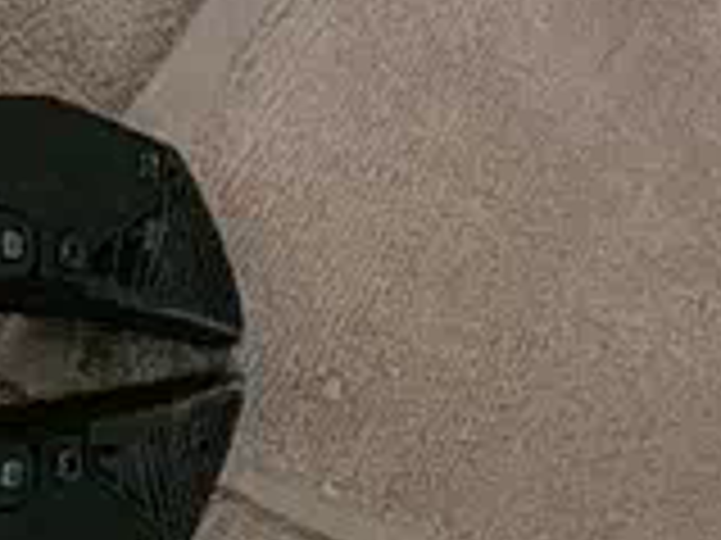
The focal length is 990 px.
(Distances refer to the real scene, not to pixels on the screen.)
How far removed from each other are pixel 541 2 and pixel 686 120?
0.056m

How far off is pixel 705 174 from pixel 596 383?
0.241 feet

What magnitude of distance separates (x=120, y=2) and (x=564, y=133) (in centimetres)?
11.1

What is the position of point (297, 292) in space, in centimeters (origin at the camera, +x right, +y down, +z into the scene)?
(-1.3, 0.5, 22.4)

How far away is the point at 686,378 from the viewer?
0.894ft

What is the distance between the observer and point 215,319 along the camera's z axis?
18.5cm

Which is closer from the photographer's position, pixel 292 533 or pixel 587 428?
pixel 292 533

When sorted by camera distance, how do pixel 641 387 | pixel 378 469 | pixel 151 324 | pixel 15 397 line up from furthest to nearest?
pixel 641 387 → pixel 378 469 → pixel 15 397 → pixel 151 324

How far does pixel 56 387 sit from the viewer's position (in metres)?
0.200

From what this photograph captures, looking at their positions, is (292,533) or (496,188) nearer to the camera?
(292,533)

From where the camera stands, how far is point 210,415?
0.581 feet

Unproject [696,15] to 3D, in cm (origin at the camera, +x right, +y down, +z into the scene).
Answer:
(9.8, -7.5, 28.3)

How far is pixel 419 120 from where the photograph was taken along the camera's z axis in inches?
9.53

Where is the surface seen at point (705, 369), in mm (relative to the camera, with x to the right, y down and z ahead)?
(101, 29, 275)

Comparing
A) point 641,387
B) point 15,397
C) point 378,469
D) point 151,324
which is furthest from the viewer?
point 641,387

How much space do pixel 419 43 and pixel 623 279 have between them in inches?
3.28

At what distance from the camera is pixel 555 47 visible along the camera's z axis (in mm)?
262

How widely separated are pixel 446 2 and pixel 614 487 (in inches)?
5.27

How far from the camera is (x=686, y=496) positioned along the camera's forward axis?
0.884 ft

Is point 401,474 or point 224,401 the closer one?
point 224,401

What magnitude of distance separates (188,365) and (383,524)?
5.9 cm

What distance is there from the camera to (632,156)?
0.887ft

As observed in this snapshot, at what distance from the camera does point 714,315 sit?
27.9 centimetres
